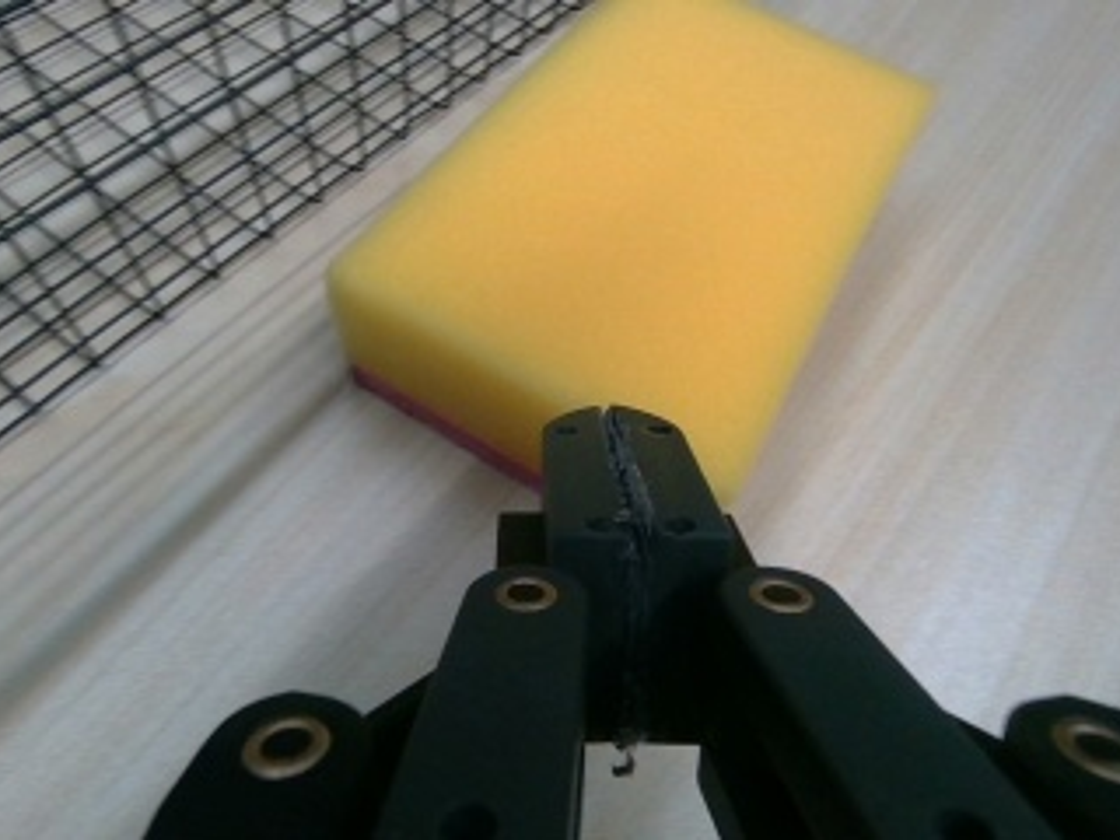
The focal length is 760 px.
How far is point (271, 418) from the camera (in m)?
0.137
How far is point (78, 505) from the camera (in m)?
0.127
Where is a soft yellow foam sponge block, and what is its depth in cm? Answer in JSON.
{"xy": [603, 264], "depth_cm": 12.4}
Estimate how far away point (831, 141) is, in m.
0.142
